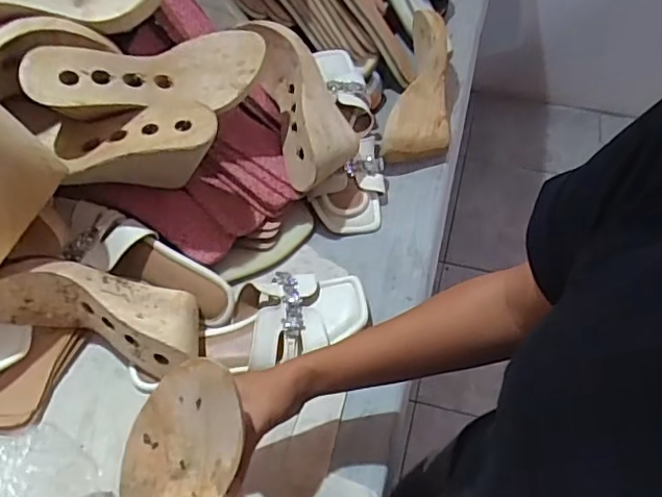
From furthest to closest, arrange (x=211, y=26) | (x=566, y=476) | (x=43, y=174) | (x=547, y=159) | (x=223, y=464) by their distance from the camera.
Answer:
(x=547, y=159)
(x=211, y=26)
(x=43, y=174)
(x=223, y=464)
(x=566, y=476)

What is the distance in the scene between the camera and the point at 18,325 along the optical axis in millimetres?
620

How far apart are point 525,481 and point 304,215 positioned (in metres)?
0.482

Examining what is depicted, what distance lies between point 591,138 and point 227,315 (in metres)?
1.558

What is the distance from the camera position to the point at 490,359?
1.539 ft

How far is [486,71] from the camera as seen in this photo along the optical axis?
5.133ft

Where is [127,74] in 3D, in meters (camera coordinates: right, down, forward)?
(-0.198, -0.169, 0.590)

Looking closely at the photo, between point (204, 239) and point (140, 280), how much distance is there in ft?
0.263

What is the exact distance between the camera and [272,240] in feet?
2.235

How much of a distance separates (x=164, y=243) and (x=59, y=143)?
13.8cm

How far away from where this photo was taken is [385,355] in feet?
1.549

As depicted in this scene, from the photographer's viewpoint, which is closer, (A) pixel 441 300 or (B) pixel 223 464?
(B) pixel 223 464

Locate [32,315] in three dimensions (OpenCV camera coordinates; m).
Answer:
(-0.305, 0.069, 0.617)

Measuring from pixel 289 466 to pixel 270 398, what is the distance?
0.380ft

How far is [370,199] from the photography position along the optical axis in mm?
717

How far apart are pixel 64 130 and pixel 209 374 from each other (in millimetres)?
325

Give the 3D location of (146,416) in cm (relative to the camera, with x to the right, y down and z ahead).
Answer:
(-13.3, 12.1, 42.8)

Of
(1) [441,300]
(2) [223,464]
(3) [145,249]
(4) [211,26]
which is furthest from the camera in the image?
(4) [211,26]

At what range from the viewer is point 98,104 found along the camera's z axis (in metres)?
0.568

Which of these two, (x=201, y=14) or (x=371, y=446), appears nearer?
(x=371, y=446)

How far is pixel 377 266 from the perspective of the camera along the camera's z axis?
675 mm

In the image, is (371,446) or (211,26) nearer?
(371,446)

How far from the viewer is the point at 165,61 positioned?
2.010ft
